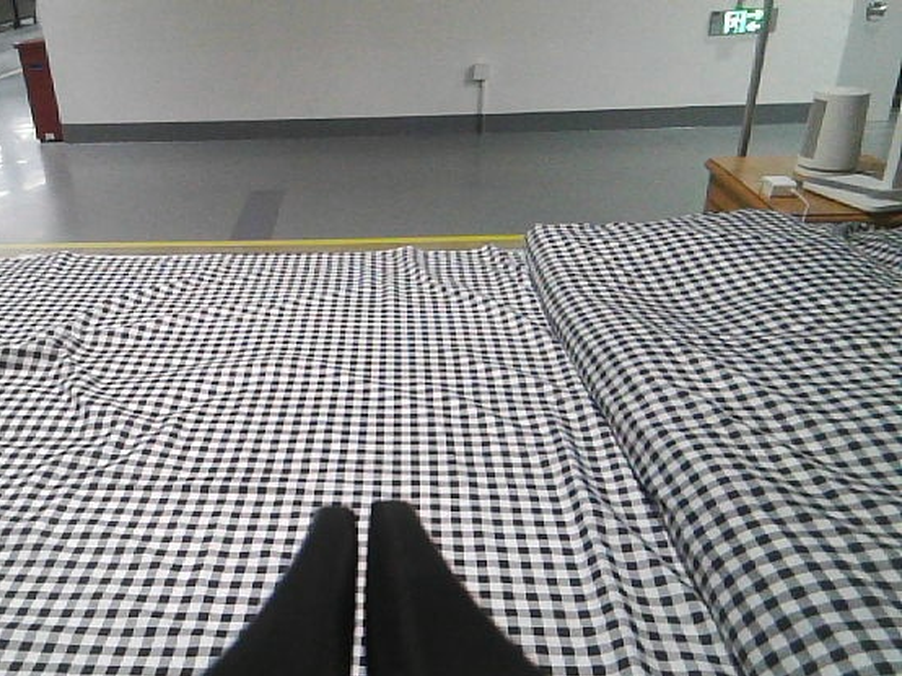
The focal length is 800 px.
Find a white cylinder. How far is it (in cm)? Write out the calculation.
Pixel: (831, 147)
Edges: (826, 171), (841, 86)
Apparent span = √((841 - 826)² + (171 - 86)²) = 86 px
Real span ≈ 18.5 cm
Distance = focal length · real span / apparent span = 800 · 18.5 / 86 = 172.1 cm
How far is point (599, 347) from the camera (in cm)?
104.2
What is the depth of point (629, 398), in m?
0.929
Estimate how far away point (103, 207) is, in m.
3.670
